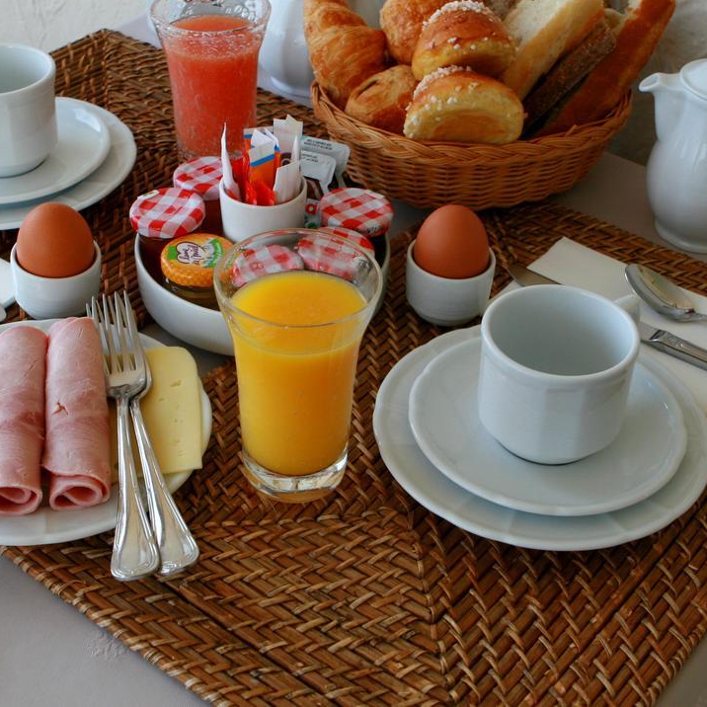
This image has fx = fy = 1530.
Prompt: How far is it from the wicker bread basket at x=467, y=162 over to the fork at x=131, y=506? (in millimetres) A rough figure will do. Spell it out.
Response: three hundred twenty-eight millimetres

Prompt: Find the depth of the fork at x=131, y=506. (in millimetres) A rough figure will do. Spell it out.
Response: seven hundred sixty-nine millimetres

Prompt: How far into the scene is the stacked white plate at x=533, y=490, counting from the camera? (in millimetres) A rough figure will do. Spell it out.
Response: seven hundred seventy-seven millimetres

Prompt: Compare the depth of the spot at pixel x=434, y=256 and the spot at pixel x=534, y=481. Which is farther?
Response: the spot at pixel x=434, y=256

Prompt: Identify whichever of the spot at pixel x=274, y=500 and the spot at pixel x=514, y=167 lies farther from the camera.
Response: the spot at pixel x=514, y=167

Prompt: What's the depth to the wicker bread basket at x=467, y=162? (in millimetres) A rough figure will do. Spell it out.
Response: nine hundred fifty-nine millimetres

